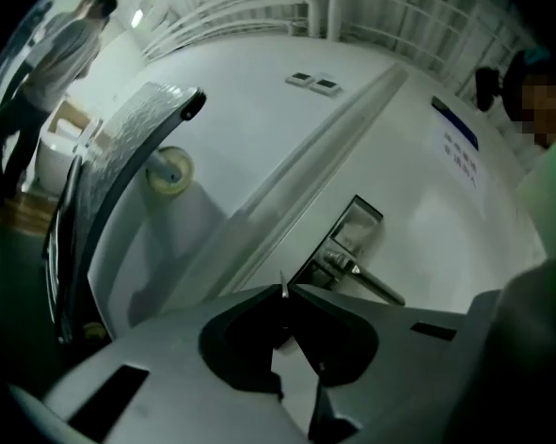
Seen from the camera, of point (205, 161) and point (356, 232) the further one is point (205, 161).
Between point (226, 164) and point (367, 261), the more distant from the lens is point (226, 164).
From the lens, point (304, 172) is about 284mm away.
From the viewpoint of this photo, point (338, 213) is 249mm away.
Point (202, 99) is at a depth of 191mm.
